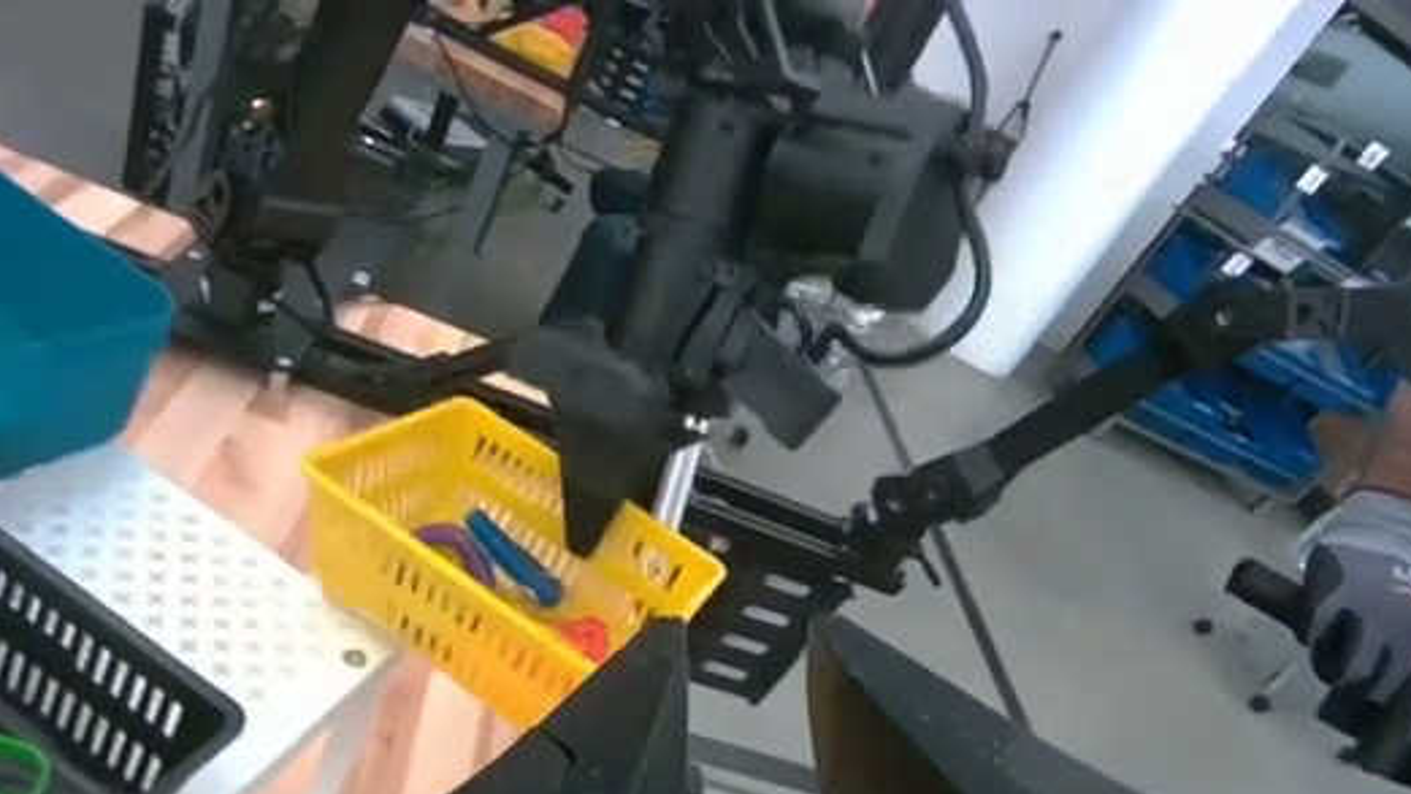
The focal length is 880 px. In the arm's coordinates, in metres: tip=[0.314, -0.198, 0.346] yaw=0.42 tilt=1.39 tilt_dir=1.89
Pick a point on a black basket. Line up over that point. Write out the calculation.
Black basket: pixel (9, 654)
Spot straight below the gripper: below the image
Offset right in the image ≈ -0.146 m
Offset up in the image ≈ 0.122 m
Image right, in the arm's axes = (cos(yaw), sin(yaw)) = (cos(0.42), sin(0.42)) = (0.913, 0.408)
Image up, in the arm's axes = (-sin(yaw), cos(yaw)) = (-0.408, 0.913)
Move = offset right × image right + offset up × image up = -0.146 × (0.913, 0.408) + 0.122 × (-0.408, 0.913) = (-0.183, 0.052) m
Target = tip + move = (0.314, -0.198) + (-0.183, 0.052) = (0.131, -0.146) m
Distance to move = √((-0.183)² + 0.052²) = 0.190 m
Lined up before the move (within 0.02 m)? 0.190 ≥ 0.02, so no
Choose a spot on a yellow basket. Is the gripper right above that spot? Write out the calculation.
Yellow basket: pixel (442, 462)
Spot straight below the gripper: below the image
Offset right in the image ≈ -0.049 m
Offset up in the image ≈ 0.278 m
Image right, in the arm's axes = (cos(yaw), sin(yaw)) = (cos(0.42), sin(0.42)) = (0.913, 0.408)
Image up, in the arm's axes = (-sin(yaw), cos(yaw)) = (-0.408, 0.913)
Move = offset right × image right + offset up × image up = -0.049 × (0.913, 0.408) + 0.278 × (-0.408, 0.913) = (-0.158, 0.234) m
Target = tip + move = (0.314, -0.198) + (-0.158, 0.234) = (0.156, 0.036) m
Distance to move = √((-0.158)² + 0.234²) = 0.282 m
Lined up (within 0.02 m)? 0.282 ≥ 0.02, so no
